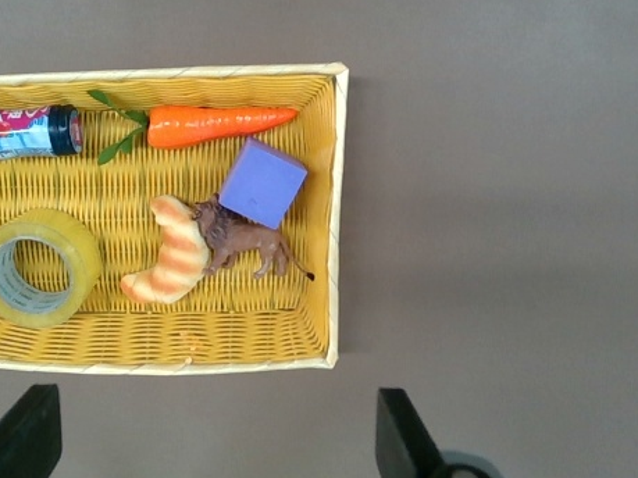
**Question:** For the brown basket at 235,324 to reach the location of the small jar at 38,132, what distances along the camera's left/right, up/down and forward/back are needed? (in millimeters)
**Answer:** 176 left, then 193 up, then 84 back

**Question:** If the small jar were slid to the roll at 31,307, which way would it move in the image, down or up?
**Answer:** down

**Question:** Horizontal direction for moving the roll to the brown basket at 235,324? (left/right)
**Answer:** right

